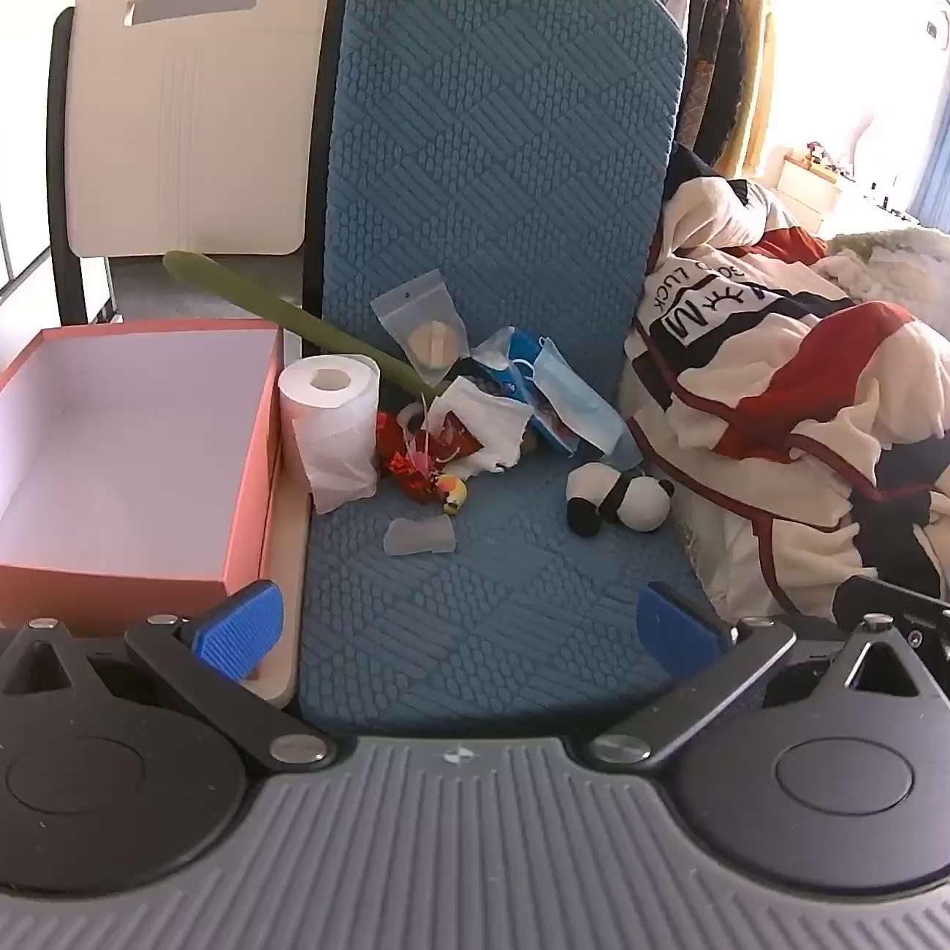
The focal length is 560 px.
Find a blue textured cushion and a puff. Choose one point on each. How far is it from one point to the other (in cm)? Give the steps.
Blue textured cushion: pixel (492, 571), depth ≈ 48.1 cm
Puff: pixel (436, 350), depth ≈ 56.4 cm
Difference in the image plane ≈ 21.8 cm
Depth difference = 56.4 − 48.1 = 8.3 cm
Distance = √(difference in the image plane² + depth difference²) = √(21.8² + 8.3²) = 23.3 cm
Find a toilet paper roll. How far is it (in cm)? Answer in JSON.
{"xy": [328, 410], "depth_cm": 45.4}
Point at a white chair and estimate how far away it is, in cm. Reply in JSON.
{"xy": [185, 147], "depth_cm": 44.1}
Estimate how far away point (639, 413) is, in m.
0.609
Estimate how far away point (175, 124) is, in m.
0.425
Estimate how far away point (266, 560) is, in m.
0.428
